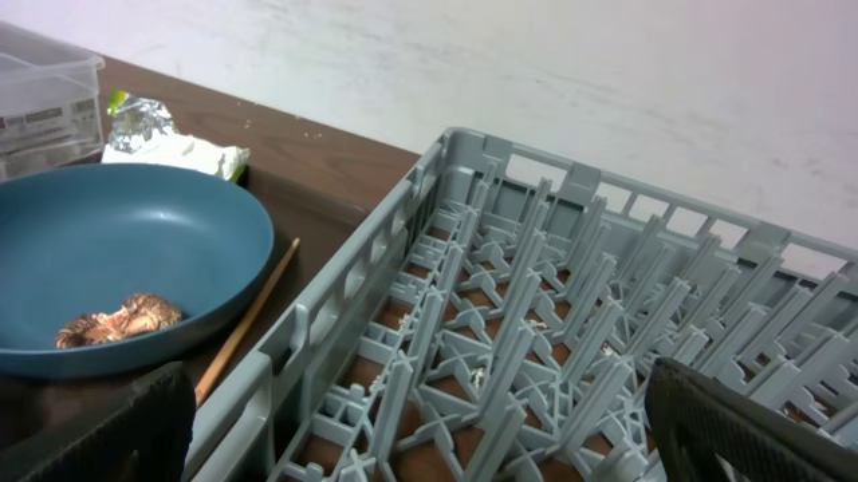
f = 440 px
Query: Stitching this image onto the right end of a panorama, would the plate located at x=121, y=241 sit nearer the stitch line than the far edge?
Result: yes
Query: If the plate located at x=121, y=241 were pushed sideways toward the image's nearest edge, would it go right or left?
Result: left
